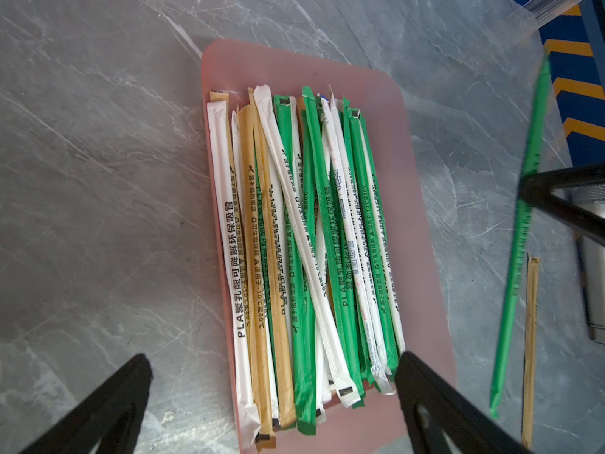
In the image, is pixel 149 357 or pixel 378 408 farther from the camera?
pixel 378 408

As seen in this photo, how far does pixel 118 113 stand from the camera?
0.538ft

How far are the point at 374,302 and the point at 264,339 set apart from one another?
3.85 inches

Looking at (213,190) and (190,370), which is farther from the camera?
(213,190)

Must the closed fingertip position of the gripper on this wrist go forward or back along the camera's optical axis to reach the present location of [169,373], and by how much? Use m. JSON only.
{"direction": "forward", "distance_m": 0.062}

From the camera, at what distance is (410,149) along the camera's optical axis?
253 millimetres

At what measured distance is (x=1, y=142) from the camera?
13.1cm

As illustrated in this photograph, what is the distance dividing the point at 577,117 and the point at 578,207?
0.575 meters

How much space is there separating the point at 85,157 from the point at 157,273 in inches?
3.34

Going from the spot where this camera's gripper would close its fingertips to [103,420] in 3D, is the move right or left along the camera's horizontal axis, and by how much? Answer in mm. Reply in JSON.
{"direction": "left", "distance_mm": 42}

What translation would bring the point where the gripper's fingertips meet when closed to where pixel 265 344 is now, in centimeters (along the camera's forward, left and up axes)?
(8.4, 1.7, -2.9)

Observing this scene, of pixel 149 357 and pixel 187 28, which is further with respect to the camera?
pixel 187 28

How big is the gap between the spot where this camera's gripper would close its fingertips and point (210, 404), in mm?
109

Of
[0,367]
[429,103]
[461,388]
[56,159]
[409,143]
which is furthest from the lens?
[429,103]

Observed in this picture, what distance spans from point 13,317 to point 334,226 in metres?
0.208

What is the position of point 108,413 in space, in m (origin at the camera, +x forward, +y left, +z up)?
(0.063, 0.052, -0.046)

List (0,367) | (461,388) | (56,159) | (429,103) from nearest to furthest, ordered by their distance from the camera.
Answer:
(0,367) < (56,159) < (461,388) < (429,103)

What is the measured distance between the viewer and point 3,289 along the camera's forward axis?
123 millimetres

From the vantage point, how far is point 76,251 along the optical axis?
142mm

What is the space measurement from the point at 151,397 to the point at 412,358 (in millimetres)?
155

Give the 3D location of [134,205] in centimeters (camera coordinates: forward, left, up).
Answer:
(16.1, 11.4, 1.3)

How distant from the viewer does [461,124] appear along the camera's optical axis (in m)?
0.371

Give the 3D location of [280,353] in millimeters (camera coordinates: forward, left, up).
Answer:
(183, 17, -85)

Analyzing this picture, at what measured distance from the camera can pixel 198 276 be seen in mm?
175

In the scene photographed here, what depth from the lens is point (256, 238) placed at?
186 millimetres

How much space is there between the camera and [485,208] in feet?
1.200

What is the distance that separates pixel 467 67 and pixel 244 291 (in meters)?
0.454
